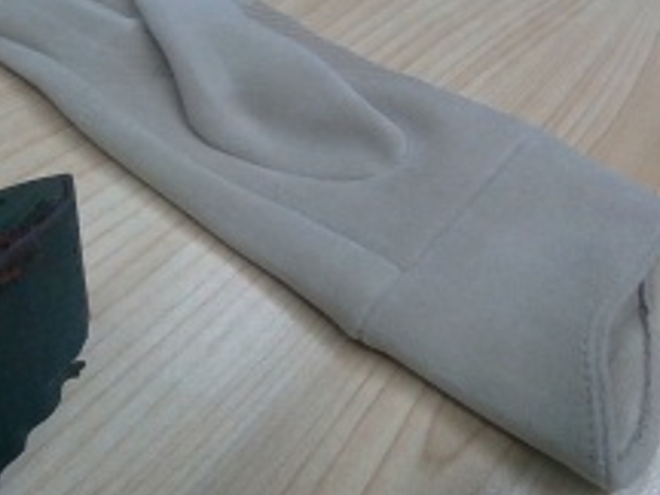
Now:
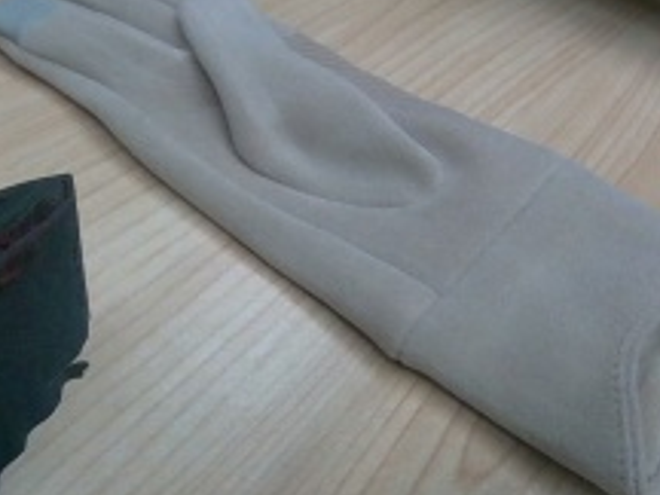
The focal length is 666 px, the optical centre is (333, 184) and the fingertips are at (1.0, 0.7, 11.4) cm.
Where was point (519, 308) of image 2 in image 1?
[485, 283]
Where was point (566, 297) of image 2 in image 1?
[535, 271]
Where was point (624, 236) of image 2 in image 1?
[595, 207]
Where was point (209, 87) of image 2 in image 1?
[160, 57]
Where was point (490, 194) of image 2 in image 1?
[456, 165]
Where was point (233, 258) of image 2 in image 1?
[186, 236]
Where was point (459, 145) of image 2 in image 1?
[424, 115]
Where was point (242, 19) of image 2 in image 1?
out of view
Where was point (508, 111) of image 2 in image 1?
[477, 80]
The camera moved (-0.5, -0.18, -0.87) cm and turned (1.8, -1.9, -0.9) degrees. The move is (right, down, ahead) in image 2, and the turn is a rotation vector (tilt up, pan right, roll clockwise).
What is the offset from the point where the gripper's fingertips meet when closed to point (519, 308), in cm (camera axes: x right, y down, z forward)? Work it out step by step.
Same point in image 1: (485, 283)
Lens distortion: small, but the point shifts too little to triangulate reliably
Depth by eye: about 16.3 cm
Right of the camera = (x - centre x) * depth / focal length = (519 - 333) * 16.3 / 666 = 4.6 cm
Down from the camera = (y - centre y) * depth / focal length = (308 - 184) * 16.3 / 666 = 3.0 cm
Offset = (right, down, depth) - fingertips = (4.6, 3.0, 16.3) - (1.0, 0.7, 11.4) = (3.6, 2.3, 4.9) cm
If I closed now, would that point be between the fingertips? no
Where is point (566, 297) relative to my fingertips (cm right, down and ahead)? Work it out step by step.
Same point in image 1: (535, 271)
Lens distortion: small
Without the rotation = (535, 271) rotated by (-1.8, 1.9, 0.9) degrees = (559, 297)
Parallax in x = 559 - 566 = -7 px, too small to triangulate
Depth by eye: about 16.6 cm
Right of the camera = (x - centre x) * depth / focal length = (566 - 333) * 16.6 / 666 = 5.8 cm
Down from the camera = (y - centre y) * depth / focal length = (297 - 184) * 16.6 / 666 = 2.8 cm
Offset = (right, down, depth) - fingertips = (5.8, 2.8, 16.6) - (1.0, 0.7, 11.4) = (4.8, 2.1, 5.2) cm
If I closed now, would that point be between the fingertips? no
